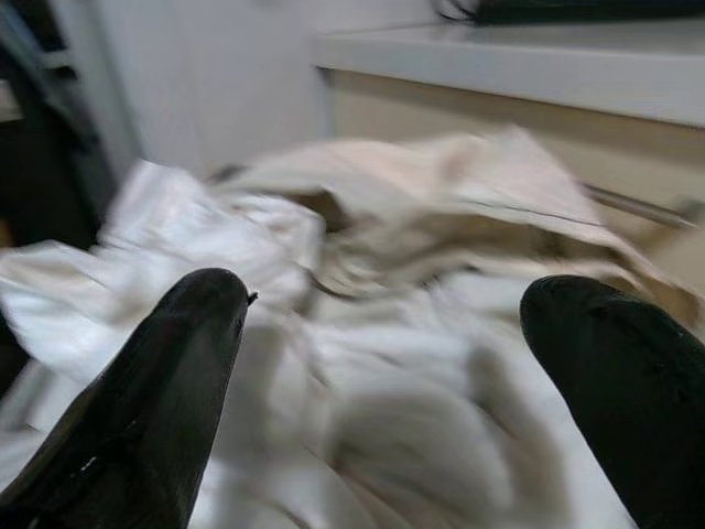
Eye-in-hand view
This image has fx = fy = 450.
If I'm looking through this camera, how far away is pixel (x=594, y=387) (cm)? Its depth is about 8.2 centimetres.
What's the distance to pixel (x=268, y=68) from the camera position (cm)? It's about 48.1 centimetres away.
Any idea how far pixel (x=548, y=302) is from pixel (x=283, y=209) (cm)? Just about 12.0 centimetres.
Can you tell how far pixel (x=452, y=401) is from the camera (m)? It's roughly 0.125 metres from the lens.
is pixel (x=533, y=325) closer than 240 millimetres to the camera yes
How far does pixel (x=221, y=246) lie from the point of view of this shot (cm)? 17.5 centimetres from the camera.
